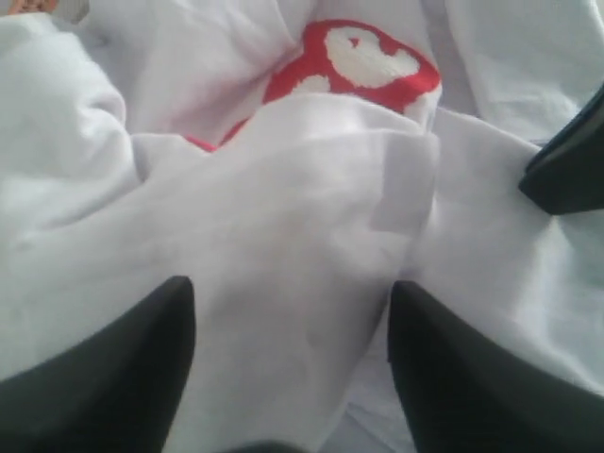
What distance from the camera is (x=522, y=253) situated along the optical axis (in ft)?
0.639

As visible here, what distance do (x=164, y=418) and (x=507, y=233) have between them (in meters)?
0.159

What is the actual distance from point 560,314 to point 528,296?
0.014 metres

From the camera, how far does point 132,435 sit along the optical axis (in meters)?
0.079

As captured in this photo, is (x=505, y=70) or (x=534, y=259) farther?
(x=505, y=70)

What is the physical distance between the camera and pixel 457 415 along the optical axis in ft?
0.259

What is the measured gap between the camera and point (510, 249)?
196 mm

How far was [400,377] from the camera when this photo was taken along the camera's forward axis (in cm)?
11.2

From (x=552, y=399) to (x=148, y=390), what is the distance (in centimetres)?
6.7

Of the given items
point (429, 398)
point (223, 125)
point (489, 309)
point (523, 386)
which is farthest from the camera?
point (223, 125)

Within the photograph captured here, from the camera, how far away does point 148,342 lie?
0.284 ft

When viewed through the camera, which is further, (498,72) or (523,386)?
(498,72)

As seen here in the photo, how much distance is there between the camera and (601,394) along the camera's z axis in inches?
2.45

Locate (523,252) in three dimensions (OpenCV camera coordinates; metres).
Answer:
(0.093, 0.020, 0.195)

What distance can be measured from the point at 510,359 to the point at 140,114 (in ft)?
0.627

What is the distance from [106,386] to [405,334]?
6.6 centimetres

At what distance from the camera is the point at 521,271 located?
191 mm

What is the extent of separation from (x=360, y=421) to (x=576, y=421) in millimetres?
115

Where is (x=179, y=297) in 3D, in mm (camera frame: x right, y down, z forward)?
(-27, 21, 104)

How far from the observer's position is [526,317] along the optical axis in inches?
7.03

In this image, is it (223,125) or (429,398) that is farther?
(223,125)

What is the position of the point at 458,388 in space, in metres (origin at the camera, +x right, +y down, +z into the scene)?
(0.026, 0.031, 0.079)

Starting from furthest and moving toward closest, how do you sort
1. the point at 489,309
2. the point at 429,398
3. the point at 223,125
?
the point at 223,125
the point at 489,309
the point at 429,398
